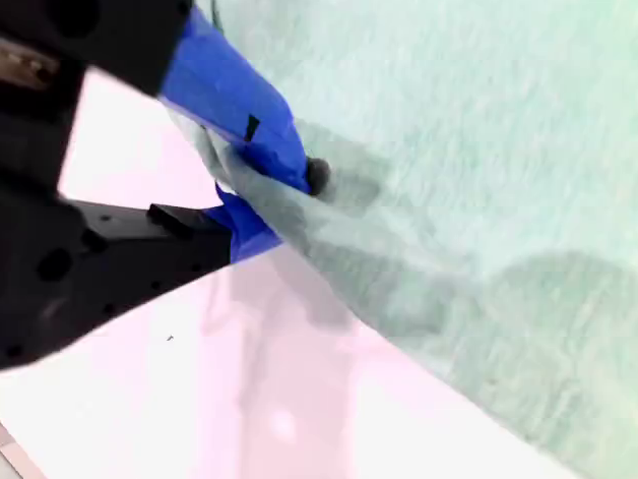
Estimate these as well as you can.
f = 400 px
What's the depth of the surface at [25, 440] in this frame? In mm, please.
about 247 millimetres
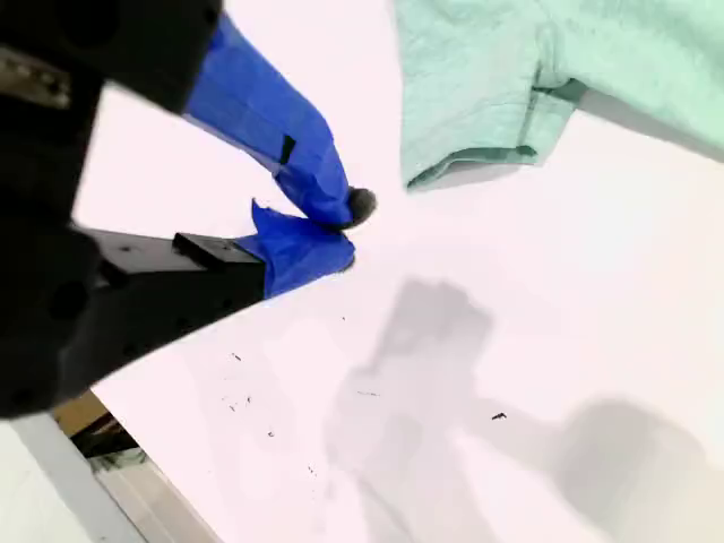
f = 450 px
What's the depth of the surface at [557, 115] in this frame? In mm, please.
about 134 millimetres
